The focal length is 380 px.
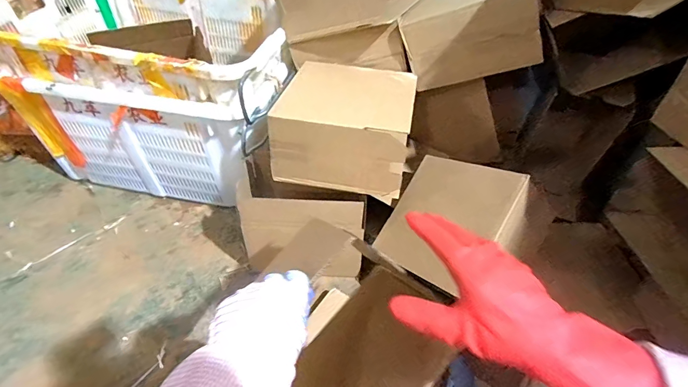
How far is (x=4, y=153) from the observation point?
112.6 centimetres

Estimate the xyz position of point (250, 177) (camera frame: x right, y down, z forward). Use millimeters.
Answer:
(-205, -35, 835)

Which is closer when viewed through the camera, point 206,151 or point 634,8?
point 634,8

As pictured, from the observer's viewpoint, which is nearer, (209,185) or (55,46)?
(55,46)

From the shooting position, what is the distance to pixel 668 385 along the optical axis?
25.6 cm

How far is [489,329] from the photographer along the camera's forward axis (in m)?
0.292

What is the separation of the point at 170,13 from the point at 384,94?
74.2 centimetres

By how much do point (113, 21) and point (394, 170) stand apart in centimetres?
96.4

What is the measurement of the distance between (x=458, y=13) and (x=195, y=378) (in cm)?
71.9

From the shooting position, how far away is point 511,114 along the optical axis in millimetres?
996

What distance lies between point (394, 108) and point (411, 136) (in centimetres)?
35.9

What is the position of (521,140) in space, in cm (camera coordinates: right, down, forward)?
(47.5, -14.2, 101.5)

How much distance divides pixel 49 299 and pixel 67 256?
116 millimetres

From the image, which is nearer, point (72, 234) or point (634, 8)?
point (634, 8)

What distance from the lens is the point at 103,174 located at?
101.2 cm

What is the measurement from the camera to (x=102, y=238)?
0.936m

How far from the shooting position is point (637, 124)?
2.480 ft

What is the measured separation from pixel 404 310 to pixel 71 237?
3.125ft

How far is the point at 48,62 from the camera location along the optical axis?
2.548 ft

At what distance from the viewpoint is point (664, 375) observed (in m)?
0.260

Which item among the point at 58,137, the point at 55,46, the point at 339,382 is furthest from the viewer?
the point at 58,137

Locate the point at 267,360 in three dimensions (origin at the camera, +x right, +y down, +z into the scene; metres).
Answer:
(-0.057, 0.126, 0.285)

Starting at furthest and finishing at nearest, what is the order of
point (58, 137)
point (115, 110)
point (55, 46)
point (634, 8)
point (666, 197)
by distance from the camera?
point (58, 137) > point (115, 110) > point (55, 46) > point (666, 197) > point (634, 8)
